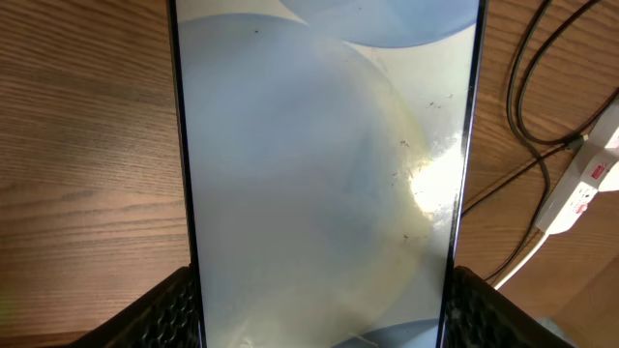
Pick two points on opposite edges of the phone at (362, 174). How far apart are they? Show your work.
Physical span ≈ 7.4 cm
Edge pixels: (184, 174), (463, 174)
Span in pixels = 463 − 184 = 279 px
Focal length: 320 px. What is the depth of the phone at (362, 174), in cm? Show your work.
Distance from the camera = focal length × physical span / span in pixels = 320 × 7.4 / 279 = 8.5 cm
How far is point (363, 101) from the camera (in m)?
0.078
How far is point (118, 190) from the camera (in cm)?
25.7
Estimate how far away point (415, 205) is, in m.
0.087
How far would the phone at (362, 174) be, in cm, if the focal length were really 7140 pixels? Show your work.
Distance from the camera = focal length × physical span / span in pixels = 7140 × 7.4 / 279 = 189.4 cm
